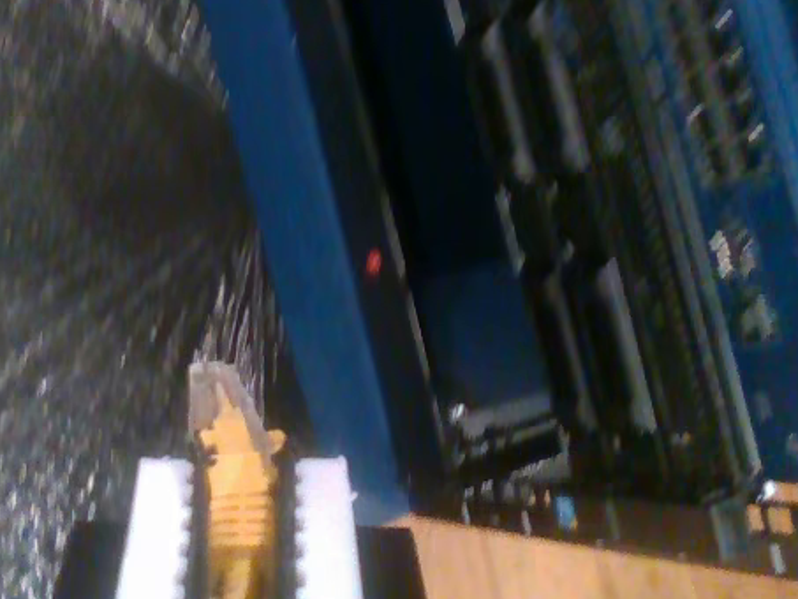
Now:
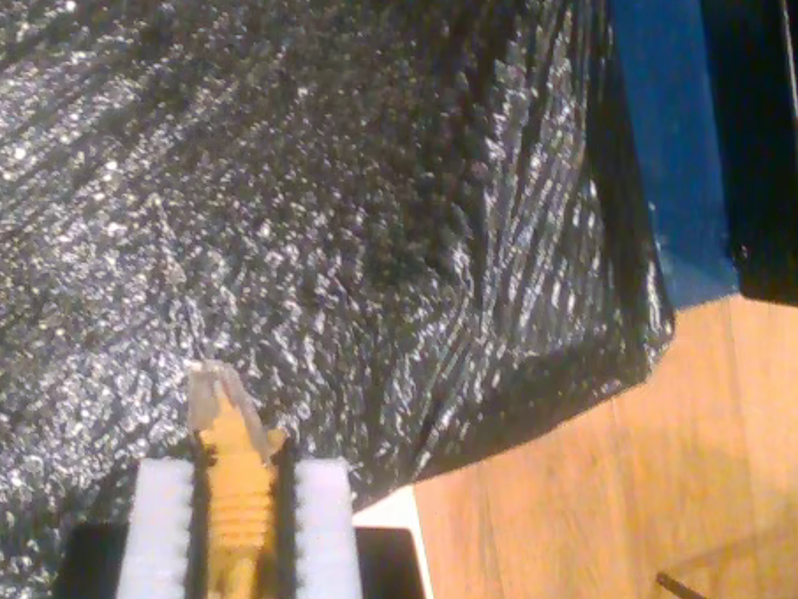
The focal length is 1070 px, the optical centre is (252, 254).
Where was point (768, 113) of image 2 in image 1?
[409, 374]
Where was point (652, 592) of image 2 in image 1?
out of view
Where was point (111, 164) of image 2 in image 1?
out of view
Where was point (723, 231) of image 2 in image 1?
[392, 463]
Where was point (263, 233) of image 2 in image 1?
[12, 501]
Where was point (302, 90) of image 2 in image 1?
[41, 386]
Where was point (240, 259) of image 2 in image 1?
out of view
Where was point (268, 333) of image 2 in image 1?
[18, 584]
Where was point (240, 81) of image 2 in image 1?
out of view
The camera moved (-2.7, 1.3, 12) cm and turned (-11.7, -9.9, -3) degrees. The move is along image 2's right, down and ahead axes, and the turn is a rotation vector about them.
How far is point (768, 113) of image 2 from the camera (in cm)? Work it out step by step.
Match in image 1: (409, 374)
Lens distortion: small
Without the rotation = (409, 374) rotated by (11.7, 9.9, 3) degrees = (604, 168)
Parallax in x = 604 − 768 = -164 px
Pixels from centre = 604 − 252 = 352 px
Depth = (focal length × move right − pixels from centre × move ahead) / parallax = (1070 × (-2.7) − 352 × 12) / (-164) = (-2889 − 4224) / (-164) = -7113 / (-164) = 43.4 cm
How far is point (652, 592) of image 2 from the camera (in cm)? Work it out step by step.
Match in image 1: out of view, so can't triangulate
Depth by eye ≈ 128.3 cm
